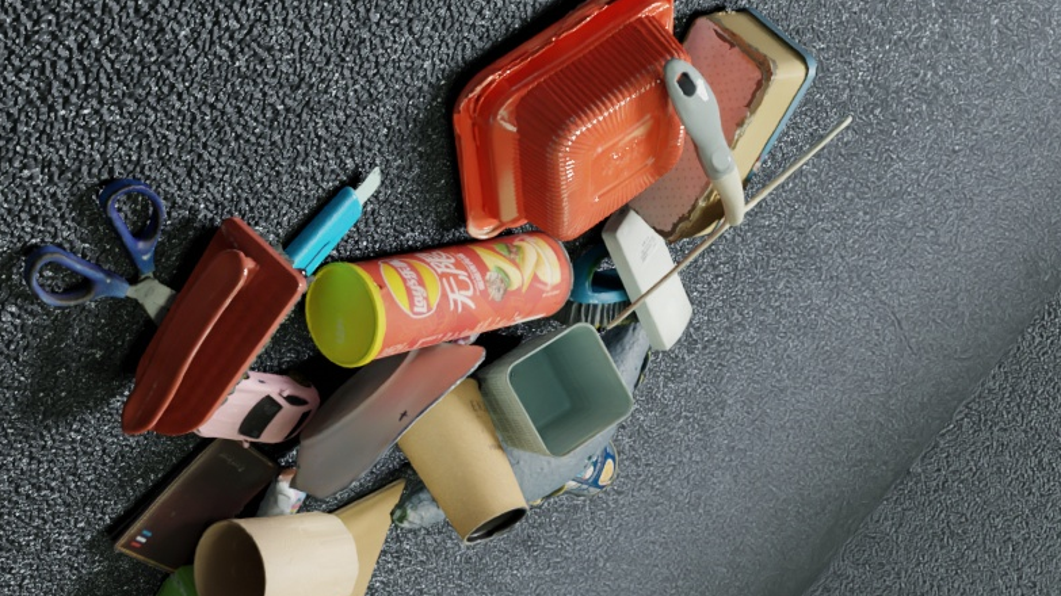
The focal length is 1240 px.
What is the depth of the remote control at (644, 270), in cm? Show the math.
Edge pixels: (618, 211), (678, 339)
Real size across the view ≈ 12.1 cm
Size in the image = √((678 - 618)² + (339 - 211)²) = 141 px
Distance = focal length × real size / size in the image = 1240 × 12.1 / 141 = 106.4 cm
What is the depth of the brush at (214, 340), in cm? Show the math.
Edge pixels: (259, 235), (127, 434)
Real size across the view ≈ 14.3 cm
Size in the image = √((259 - 127)² + (434 - 235)²) = 239 px
Distance = focal length × real size / size in the image = 1240 × 14.3 / 239 = 74.2 cm
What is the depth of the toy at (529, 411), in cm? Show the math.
Edge pixels: (394, 523), (640, 324)
Real size across the view ≈ 29.9 cm
Size in the image = √((640 - 394)² + (523 - 324)²) = 316 px
Distance = focal length × real size / size in the image = 1240 × 29.9 / 316 = 117.3 cm
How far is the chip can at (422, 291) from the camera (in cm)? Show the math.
Edge pixels: (306, 321), (572, 279)
Real size across the view ≈ 19.5 cm
Size in the image = √((572 - 306)² + (321 - 279)²) = 269 px
Distance = focal length × real size / size in the image = 1240 × 19.5 / 269 = 89.9 cm
